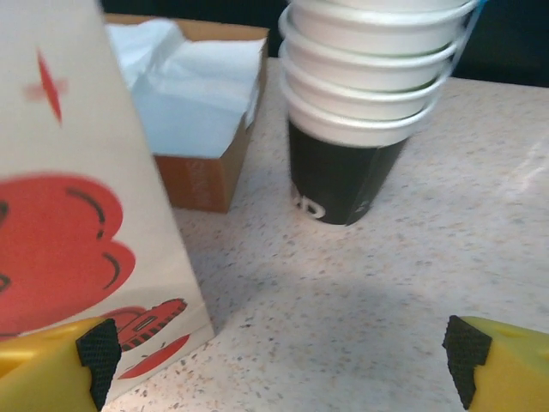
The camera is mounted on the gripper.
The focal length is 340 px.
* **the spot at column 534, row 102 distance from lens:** 0.39 metres
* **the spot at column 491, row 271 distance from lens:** 0.24 metres
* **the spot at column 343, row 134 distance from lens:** 0.17 metres
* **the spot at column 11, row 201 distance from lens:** 0.07 metres
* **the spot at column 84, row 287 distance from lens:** 0.10 metres
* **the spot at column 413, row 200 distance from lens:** 0.28 metres
